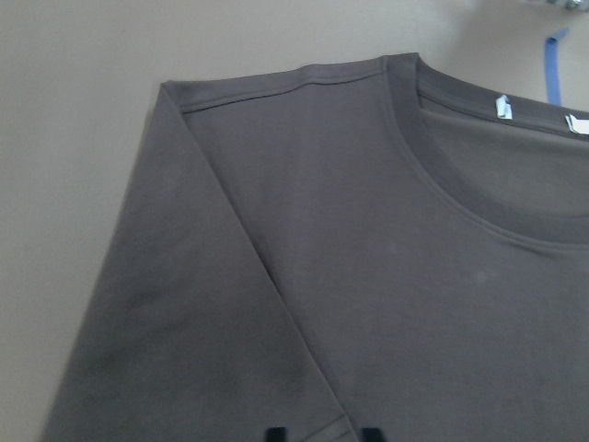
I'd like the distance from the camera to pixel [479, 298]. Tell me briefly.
Close to 22.8 centimetres.
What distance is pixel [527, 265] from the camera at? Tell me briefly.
It's 23.9 centimetres away.
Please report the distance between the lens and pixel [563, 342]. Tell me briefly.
22.8 centimetres from the camera.
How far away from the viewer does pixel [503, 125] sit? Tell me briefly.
That's 26.6 centimetres.
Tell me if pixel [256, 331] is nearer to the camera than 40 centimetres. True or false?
True.
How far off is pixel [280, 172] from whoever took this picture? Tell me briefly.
23.5 centimetres, roughly.
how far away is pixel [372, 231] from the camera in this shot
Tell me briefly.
I'd say 23.1 centimetres.
